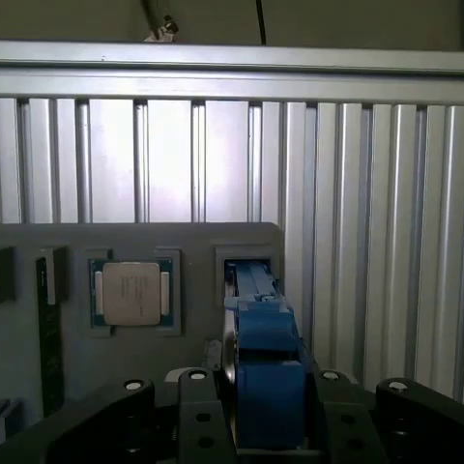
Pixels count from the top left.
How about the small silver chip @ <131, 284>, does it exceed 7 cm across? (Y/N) N
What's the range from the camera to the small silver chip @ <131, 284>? 246 mm
